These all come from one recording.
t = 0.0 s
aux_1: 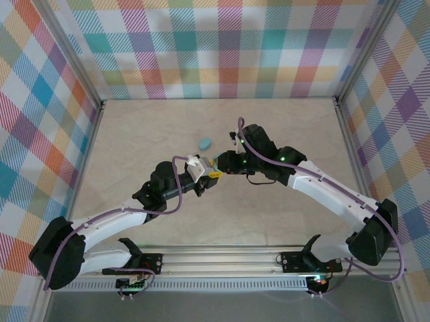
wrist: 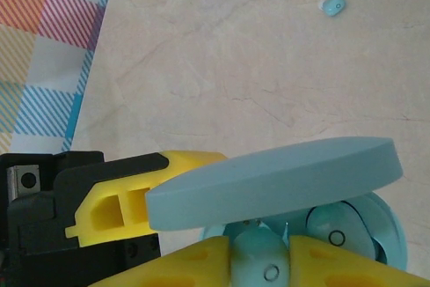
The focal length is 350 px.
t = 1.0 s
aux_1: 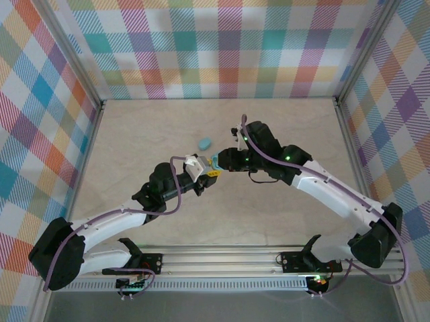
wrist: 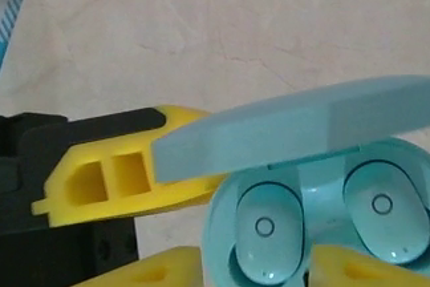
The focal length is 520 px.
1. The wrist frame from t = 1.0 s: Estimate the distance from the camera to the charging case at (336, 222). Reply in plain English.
The picture puts the charging case at (336, 222) at a depth of 113 mm.
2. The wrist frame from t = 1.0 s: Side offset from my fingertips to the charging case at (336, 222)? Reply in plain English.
I need to move sideways to line up with the charging case at (336, 222), and the move is 18 mm to the right.
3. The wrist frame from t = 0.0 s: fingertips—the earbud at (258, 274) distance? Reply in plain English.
From the fingertips, the distance to the earbud at (258, 274) comes to 8 mm.
